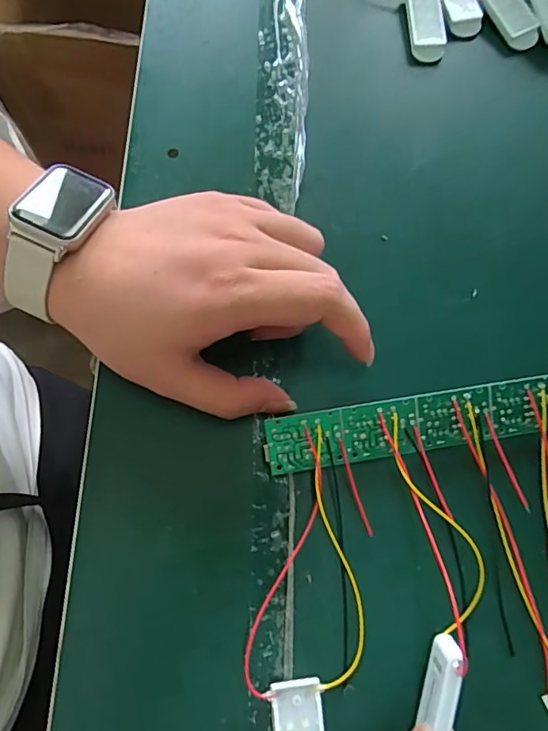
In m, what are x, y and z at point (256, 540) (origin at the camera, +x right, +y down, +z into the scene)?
(-0.008, 0.079, 0.231)

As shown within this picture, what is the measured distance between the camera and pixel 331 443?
23.1 centimetres

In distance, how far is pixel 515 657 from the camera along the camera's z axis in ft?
0.72

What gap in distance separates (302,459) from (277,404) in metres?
0.03

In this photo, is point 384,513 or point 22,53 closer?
point 384,513

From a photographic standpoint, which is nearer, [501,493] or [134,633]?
[134,633]

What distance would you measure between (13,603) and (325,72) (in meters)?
0.36

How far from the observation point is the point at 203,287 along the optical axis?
20.7 centimetres

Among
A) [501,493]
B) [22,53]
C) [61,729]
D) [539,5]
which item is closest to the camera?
[61,729]

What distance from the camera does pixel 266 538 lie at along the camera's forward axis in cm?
23.1

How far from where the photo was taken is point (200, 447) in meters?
0.24

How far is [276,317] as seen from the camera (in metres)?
0.21

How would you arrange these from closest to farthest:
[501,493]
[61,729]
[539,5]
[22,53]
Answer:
[61,729] < [501,493] < [539,5] < [22,53]

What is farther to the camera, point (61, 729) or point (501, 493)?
point (501, 493)

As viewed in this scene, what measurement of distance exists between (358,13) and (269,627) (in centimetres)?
36.1

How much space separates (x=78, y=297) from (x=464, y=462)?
0.620ft

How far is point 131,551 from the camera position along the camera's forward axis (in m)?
0.23

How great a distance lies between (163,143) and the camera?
0.29 metres

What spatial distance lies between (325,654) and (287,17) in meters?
0.36

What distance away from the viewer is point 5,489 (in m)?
0.29

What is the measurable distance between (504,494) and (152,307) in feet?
0.59

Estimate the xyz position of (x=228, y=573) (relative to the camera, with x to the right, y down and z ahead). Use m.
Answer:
(-0.021, 0.093, 0.227)

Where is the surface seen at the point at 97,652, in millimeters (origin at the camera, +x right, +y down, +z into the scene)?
(-75, 122, 215)
